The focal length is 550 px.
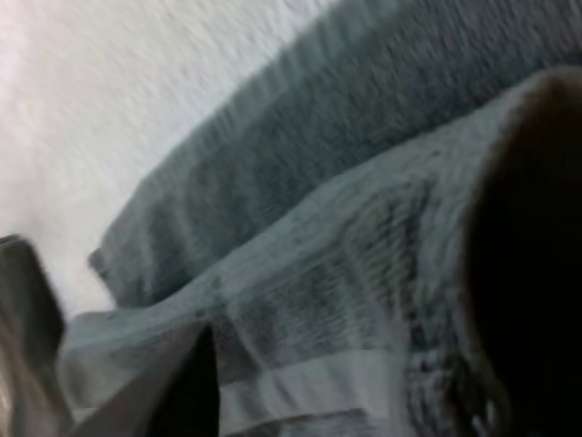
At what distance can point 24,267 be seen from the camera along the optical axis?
15.68 inches

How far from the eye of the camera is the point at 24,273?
398 millimetres

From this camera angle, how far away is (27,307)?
396mm
